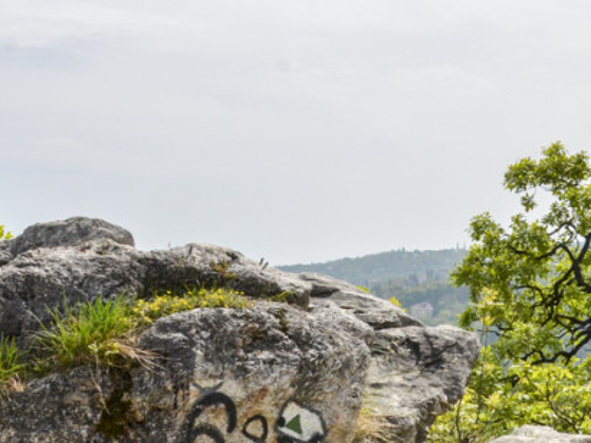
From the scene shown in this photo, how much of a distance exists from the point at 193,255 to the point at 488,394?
22.0ft

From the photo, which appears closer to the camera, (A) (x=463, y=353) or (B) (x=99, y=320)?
(B) (x=99, y=320)

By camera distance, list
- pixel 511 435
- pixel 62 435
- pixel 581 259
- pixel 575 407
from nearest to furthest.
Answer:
pixel 62 435 → pixel 511 435 → pixel 575 407 → pixel 581 259

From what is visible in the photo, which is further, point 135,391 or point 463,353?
point 463,353

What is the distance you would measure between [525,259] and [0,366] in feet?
55.0

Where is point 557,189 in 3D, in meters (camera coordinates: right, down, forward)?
(5.99, -0.73, 21.26)

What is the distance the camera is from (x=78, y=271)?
6.29 m

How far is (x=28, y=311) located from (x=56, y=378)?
56 centimetres

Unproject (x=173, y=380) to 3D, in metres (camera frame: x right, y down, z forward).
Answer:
(-0.68, 0.91, 5.66)

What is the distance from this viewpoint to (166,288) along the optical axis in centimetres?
653

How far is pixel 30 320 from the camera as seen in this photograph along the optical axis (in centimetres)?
600

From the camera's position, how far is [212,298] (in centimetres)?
611

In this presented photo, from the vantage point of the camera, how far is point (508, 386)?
14321 mm

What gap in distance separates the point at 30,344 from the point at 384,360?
2667 millimetres

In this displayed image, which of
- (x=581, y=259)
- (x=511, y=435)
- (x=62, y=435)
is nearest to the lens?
(x=62, y=435)

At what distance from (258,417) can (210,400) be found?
313mm

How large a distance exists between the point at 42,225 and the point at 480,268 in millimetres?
15482

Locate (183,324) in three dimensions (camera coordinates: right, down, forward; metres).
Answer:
(-0.64, 0.60, 5.82)

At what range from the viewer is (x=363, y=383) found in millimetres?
6233

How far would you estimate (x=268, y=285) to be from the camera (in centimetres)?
669

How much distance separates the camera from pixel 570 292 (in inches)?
813

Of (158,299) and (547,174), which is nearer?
(158,299)

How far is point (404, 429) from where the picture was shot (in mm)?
6562
